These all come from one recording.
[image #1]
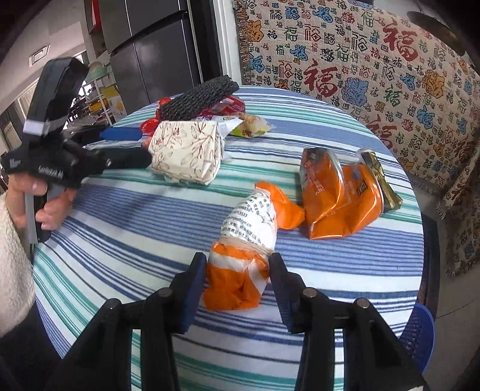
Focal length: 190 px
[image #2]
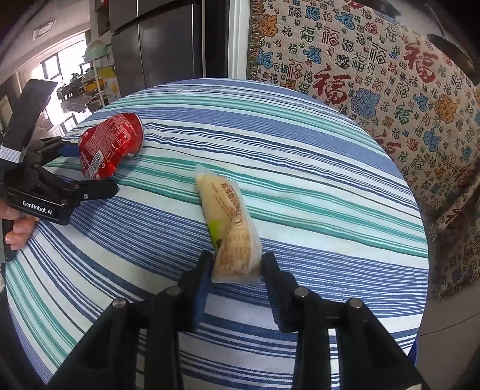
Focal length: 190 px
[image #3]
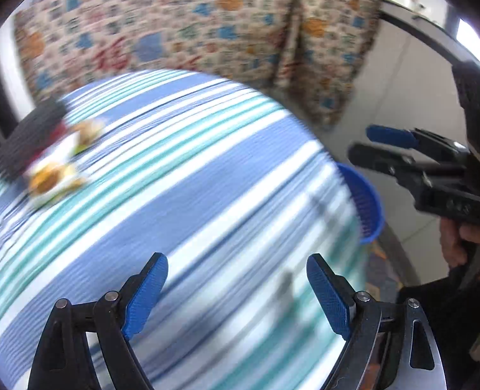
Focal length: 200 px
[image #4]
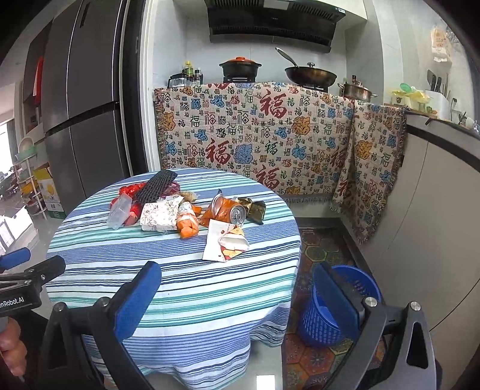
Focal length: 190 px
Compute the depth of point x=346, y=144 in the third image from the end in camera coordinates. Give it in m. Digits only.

0.213

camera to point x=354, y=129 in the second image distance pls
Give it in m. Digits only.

0.256

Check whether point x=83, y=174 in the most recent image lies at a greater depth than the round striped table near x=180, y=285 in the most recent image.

Yep

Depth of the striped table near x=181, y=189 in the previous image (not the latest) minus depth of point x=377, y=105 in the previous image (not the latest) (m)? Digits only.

-0.328

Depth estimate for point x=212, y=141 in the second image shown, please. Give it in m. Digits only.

0.186

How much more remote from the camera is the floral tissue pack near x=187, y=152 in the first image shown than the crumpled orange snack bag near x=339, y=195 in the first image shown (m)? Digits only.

0.039

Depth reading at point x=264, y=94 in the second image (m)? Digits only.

0.301

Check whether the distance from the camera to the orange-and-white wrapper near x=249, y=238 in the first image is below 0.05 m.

Nope

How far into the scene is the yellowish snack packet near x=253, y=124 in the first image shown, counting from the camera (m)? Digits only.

0.217

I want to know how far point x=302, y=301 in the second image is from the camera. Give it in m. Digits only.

0.067

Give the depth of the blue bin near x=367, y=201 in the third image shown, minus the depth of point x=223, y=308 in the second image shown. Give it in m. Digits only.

0.403

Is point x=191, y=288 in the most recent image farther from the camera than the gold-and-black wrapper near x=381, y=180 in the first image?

Yep

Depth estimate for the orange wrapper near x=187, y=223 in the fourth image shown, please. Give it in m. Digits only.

0.349

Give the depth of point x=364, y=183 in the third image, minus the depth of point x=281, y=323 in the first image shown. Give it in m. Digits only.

0.384

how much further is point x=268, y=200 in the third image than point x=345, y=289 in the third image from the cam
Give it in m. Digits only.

0.089

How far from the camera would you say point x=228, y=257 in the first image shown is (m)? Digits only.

0.105

